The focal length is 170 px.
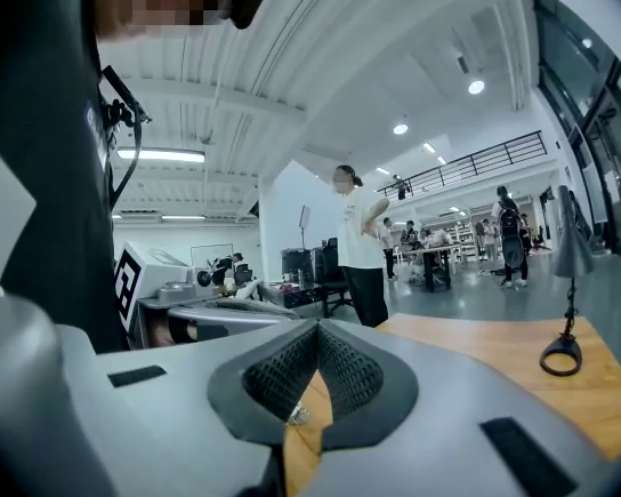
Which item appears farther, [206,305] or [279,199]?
[279,199]

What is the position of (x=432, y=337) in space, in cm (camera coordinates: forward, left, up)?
(60.4, -52.0, -39.6)

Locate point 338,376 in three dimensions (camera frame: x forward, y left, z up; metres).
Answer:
(0.084, -0.015, -0.072)

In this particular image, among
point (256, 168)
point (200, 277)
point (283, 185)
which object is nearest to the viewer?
point (200, 277)

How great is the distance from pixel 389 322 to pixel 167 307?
99.3cm

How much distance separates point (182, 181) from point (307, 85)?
2.59 m

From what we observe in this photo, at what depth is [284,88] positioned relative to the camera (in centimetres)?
137.3

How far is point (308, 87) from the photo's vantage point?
53.78 inches

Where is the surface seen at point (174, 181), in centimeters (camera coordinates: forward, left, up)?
(250.8, 244.7, 115.8)

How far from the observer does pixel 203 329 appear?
104 mm

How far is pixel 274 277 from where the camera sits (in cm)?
326.6

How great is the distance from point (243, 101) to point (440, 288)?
3.94 m

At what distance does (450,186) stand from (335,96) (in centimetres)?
496.2

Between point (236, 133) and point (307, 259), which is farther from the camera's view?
point (307, 259)

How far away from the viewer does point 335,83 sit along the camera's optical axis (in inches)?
46.76

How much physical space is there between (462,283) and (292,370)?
3.72m

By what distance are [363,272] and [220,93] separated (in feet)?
6.90

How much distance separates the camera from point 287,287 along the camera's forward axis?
1.73 m

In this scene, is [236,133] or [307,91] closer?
[307,91]

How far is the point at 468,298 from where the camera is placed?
1.89m

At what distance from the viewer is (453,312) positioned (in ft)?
5.59

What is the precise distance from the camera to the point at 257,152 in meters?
2.44

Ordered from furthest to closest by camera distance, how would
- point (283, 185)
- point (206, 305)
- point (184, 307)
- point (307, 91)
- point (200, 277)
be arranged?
1. point (283, 185)
2. point (307, 91)
3. point (200, 277)
4. point (206, 305)
5. point (184, 307)
